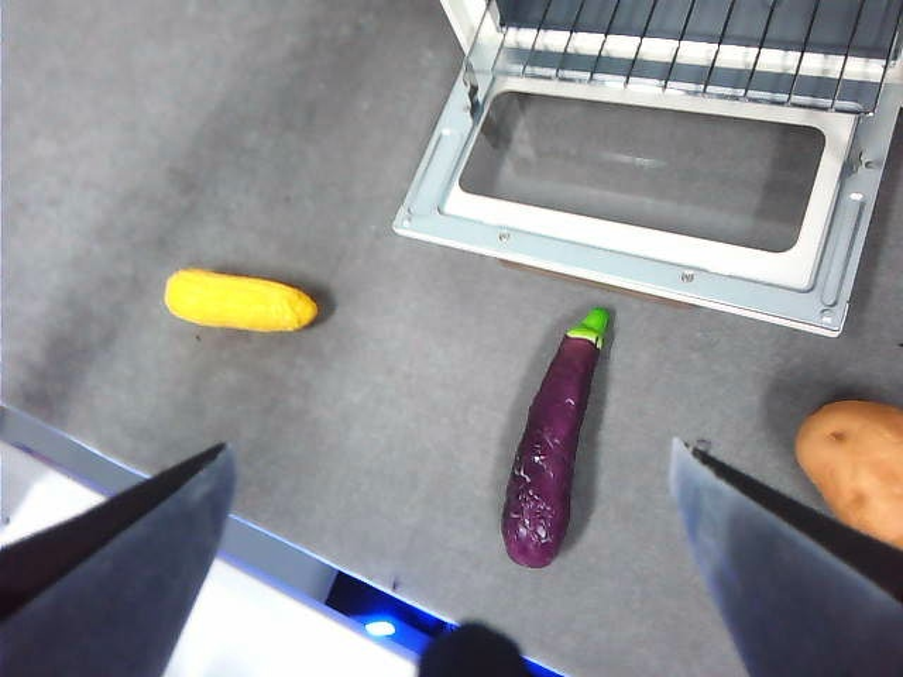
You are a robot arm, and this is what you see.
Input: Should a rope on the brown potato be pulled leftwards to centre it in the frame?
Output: yes
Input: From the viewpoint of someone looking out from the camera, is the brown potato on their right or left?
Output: right
